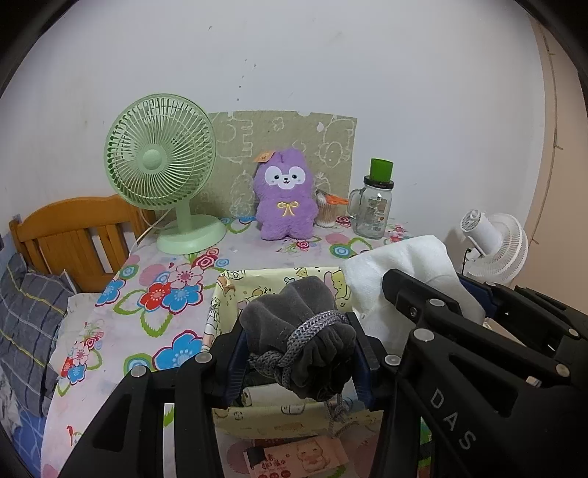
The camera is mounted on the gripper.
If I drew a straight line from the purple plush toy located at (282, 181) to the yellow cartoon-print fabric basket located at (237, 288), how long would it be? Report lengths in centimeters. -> 30.6 centimeters.
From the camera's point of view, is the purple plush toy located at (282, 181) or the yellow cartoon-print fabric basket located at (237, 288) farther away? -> The purple plush toy.
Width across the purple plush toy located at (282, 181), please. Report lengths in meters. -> 0.116 meters.
